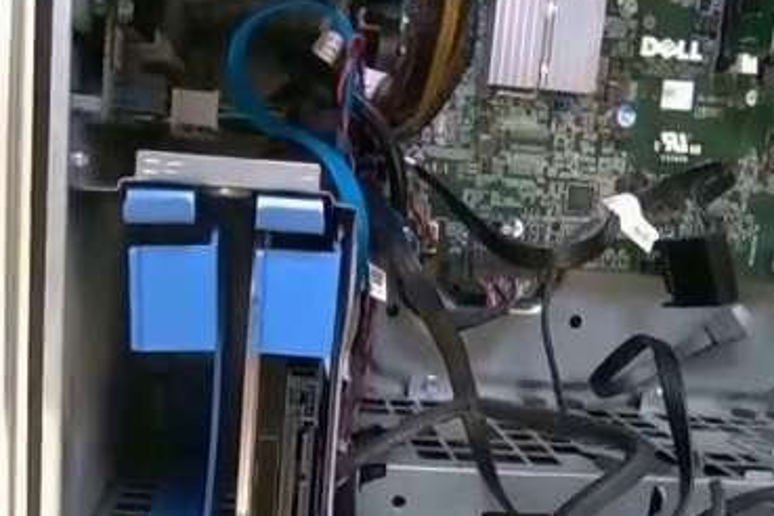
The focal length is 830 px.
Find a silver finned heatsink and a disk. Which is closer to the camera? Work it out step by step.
Silver finned heatsink: pixel (544, 32), depth: about 32.1 cm
Disk: pixel (280, 475), depth: about 21.7 cm
Comparison: 21.7 < 32.1
Closer to the camera: disk
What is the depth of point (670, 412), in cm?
28.6
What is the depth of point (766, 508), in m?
0.24
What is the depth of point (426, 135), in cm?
33.3
